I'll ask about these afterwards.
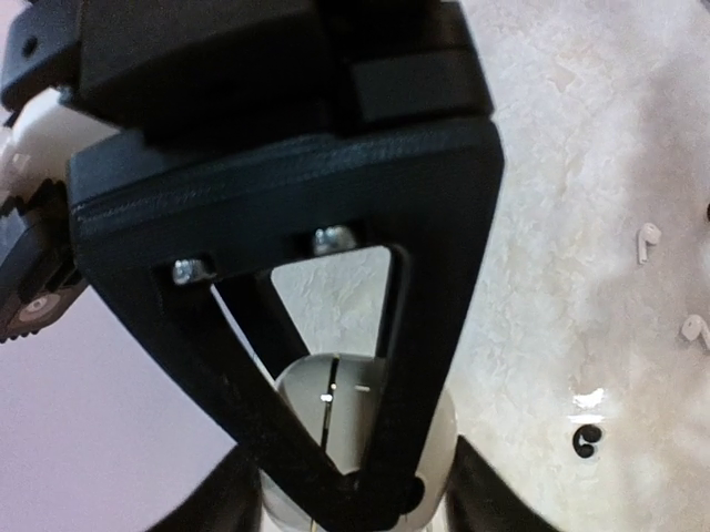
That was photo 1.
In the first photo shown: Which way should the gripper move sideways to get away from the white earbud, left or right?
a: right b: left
b

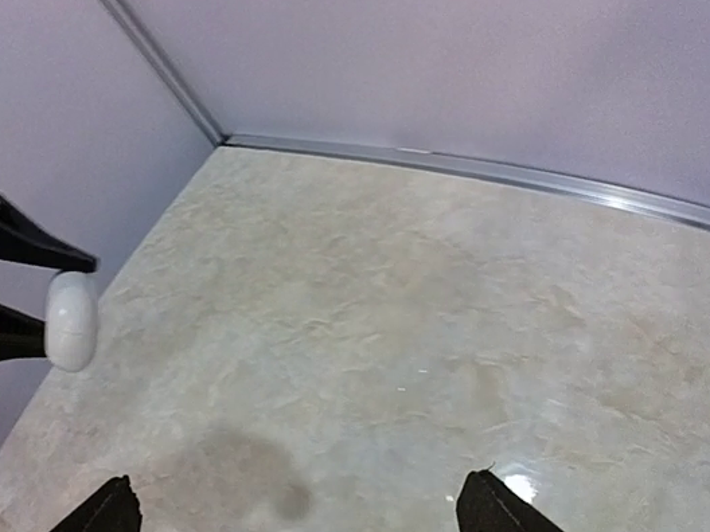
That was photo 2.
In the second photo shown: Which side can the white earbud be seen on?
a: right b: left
b

